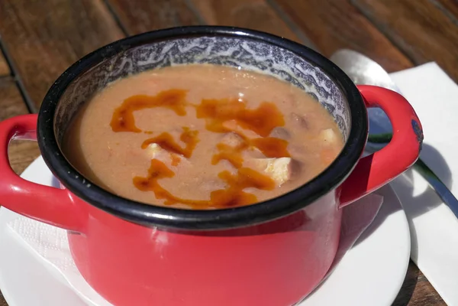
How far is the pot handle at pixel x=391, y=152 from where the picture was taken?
around 0.35m
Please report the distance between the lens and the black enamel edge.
around 0.31m
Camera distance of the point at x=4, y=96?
around 0.48m
